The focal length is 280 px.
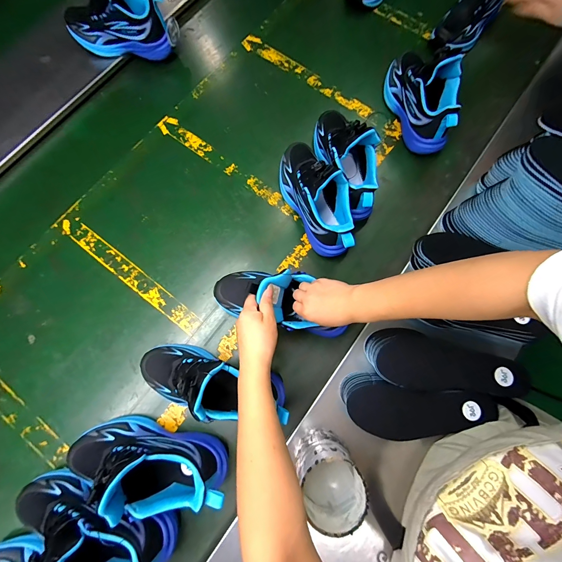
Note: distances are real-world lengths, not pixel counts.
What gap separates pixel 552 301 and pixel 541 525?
15.1 cm

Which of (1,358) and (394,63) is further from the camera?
(394,63)

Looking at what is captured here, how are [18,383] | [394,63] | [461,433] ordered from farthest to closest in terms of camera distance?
[394,63] > [18,383] > [461,433]

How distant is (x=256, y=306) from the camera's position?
39.2 cm

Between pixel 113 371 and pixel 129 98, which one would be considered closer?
pixel 113 371

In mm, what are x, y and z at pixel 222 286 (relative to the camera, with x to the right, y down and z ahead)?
(-101, 10, 484)

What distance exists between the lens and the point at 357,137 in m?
0.451

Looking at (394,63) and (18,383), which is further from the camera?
(394,63)

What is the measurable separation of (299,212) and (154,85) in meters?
0.485

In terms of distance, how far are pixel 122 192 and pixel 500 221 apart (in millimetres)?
710

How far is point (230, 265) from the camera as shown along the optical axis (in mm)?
546

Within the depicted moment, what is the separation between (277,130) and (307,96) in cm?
11.7

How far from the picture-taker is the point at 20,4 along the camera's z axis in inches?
66.11

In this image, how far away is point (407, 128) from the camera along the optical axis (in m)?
0.586

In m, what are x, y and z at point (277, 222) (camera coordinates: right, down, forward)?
(-0.007, -0.120, 0.568)

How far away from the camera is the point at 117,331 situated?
512mm

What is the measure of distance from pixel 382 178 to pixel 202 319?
0.472 meters

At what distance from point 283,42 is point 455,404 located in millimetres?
849

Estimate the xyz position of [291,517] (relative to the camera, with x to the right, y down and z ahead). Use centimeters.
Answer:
(1.0, 22.2, 26.1)

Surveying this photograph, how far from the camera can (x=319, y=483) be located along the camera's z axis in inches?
14.43

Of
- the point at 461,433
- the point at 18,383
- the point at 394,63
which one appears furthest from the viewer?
the point at 394,63

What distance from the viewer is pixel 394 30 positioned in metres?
0.681

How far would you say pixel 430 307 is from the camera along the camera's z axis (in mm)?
294
